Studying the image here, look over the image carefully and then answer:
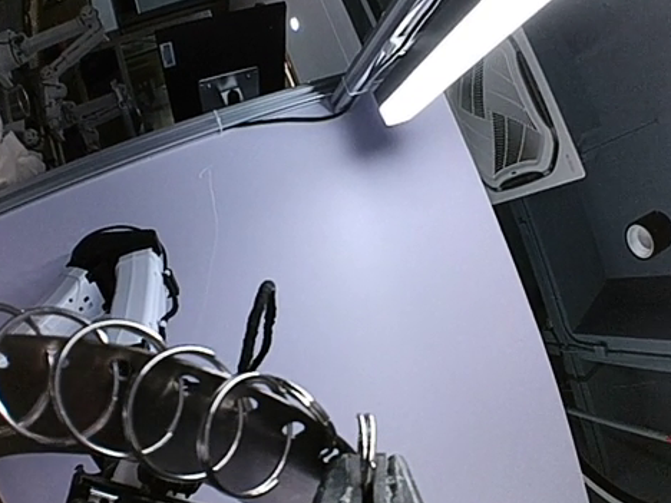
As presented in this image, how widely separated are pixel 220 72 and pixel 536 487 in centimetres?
97.9

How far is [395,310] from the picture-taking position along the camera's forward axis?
30.46 inches

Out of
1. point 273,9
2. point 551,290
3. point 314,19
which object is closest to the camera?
point 273,9

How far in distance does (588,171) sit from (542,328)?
118.2cm

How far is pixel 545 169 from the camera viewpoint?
221.6cm

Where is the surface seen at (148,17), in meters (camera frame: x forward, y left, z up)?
(4.892, 2.200, 2.648)

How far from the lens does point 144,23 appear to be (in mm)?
4853

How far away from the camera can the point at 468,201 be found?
817 millimetres

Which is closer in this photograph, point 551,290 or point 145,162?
point 145,162

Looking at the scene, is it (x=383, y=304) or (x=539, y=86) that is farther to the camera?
(x=539, y=86)

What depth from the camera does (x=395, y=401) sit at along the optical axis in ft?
2.51

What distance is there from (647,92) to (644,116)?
15.0cm

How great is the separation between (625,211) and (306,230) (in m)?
2.77

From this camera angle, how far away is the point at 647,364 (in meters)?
2.44

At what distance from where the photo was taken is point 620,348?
2660 mm

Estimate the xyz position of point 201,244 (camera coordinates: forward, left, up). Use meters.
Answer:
(0.708, 0.200, 0.009)

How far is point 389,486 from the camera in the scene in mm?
79

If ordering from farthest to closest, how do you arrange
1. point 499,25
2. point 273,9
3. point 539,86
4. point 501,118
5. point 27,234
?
point 501,118 → point 539,86 → point 273,9 → point 27,234 → point 499,25

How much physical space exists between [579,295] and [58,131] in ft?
10.53

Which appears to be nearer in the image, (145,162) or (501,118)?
(145,162)

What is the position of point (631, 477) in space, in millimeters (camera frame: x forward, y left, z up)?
(2730, -2034, -1637)

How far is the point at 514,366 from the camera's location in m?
0.82

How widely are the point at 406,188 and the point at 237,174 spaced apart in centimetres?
27.5
